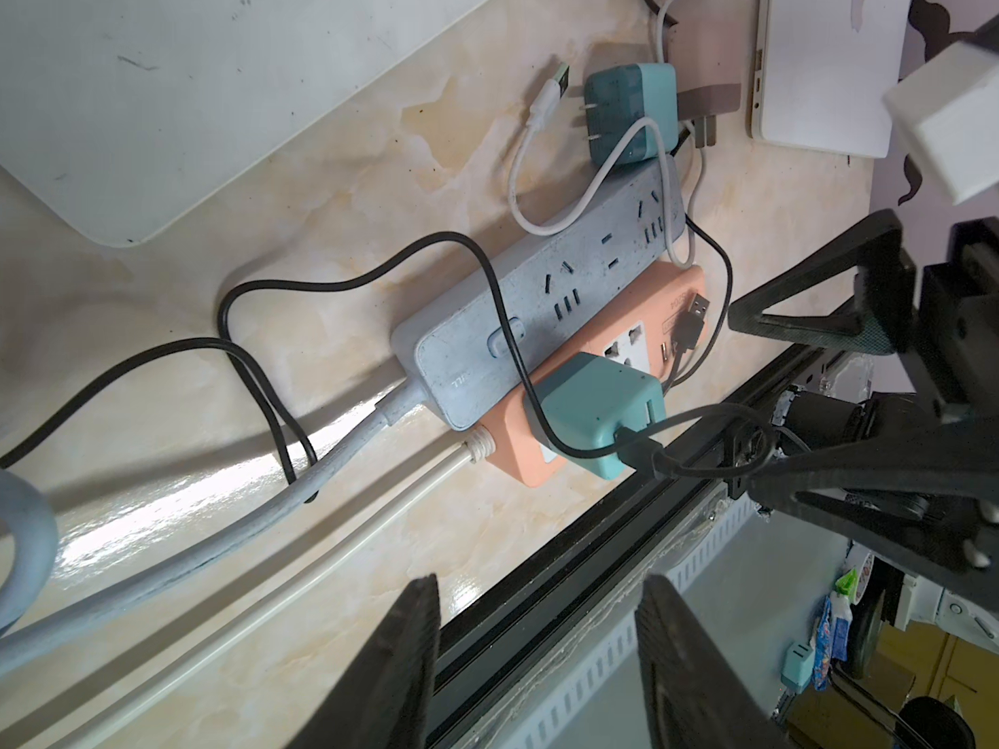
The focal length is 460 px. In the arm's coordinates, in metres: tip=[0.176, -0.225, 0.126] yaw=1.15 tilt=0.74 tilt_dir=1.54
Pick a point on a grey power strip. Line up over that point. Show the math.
Grey power strip: at (561, 274)
Going straight down, the gripper lands at: (361, 455)
Error right in the picture ≈ 0.091 m
Error up in the picture ≈ 0.058 m
Picture right, in the arm's axes = (cos(yaw), sin(yaw)) = (cos(1.15), sin(1.15)) = (0.408, 0.913)
Picture up, in the arm's axes = (-sin(yaw), cos(yaw)) = (-0.913, 0.408)
Move = error right × picture right + error up × picture up = 0.091 × (0.408, 0.913) + 0.058 × (-0.913, 0.408) = (-0.016, 0.107) m
Goal = tip + move = (0.176, -0.225) + (-0.016, 0.107) = (0.160, -0.118) m
Distance to move = √((-0.016)² + 0.107²) = 0.108 m
Already lined up (within 0.02 m)? 0.108 ≥ 0.02, so no
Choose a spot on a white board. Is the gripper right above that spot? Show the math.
White board: at (127, 77)
Going straight down, the gripper lands at: (361, 455)
Error right in the picture ≈ -0.050 m
Error up in the picture ≈ 0.110 m
Picture right, in the arm's axes = (cos(yaw), sin(yaw)) = (cos(1.15), sin(1.15)) = (0.408, 0.913)
Picture up, in the arm's axes = (-sin(yaw), cos(yaw)) = (-0.913, 0.408)
Move = error right × picture right + error up × picture up = -0.050 × (0.408, 0.913) + 0.110 × (-0.913, 0.408) = (-0.121, -0.001) m
Goal = tip + move = (0.176, -0.225) + (-0.121, -0.001) = (0.055, -0.226) m
Distance to move = √((-0.121)² + (-0.001)²) = 0.121 m
Lined up (within 0.02 m)? 0.121 ≥ 0.02, so no
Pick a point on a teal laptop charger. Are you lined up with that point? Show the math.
Teal laptop charger: at (634, 90)
Going straight down, the gripper lands at: (361, 455)
Error right in the picture ≈ 0.138 m
Error up in the picture ≈ 0.138 m
Picture right, in the arm's axes = (cos(yaw), sin(yaw)) = (cos(1.15), sin(1.15)) = (0.408, 0.913)
Picture up, in the arm's axes = (-sin(yaw), cos(yaw)) = (-0.913, 0.408)
Move = error right × picture right + error up × picture up = 0.138 × (0.408, 0.913) + 0.138 × (-0.913, 0.408) = (-0.070, 0.182) m
Goal = tip + move = (0.176, -0.225) + (-0.070, 0.182) = (0.106, -0.043) m
Distance to move = √((-0.070)² + 0.182²) = 0.195 m
Lined up (within 0.02 m)? 0.195 ≥ 0.02, so no
